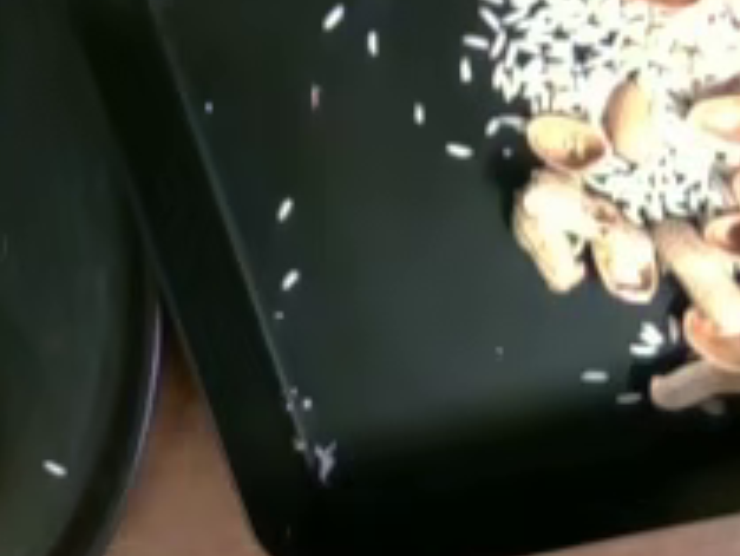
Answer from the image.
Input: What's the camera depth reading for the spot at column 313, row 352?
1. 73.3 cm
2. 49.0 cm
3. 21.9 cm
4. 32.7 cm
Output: 4.
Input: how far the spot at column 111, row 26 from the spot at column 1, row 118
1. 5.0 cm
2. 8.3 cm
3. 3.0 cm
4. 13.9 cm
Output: 1.
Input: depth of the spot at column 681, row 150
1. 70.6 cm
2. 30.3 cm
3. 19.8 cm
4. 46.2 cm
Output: 2.
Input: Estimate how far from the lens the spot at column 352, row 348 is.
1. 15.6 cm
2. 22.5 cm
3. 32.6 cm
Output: 3.
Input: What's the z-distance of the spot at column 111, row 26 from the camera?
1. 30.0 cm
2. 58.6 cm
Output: 1.
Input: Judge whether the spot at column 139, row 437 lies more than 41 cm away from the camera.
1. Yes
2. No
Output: 2.
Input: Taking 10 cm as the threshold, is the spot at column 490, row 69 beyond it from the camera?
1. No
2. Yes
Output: 2.
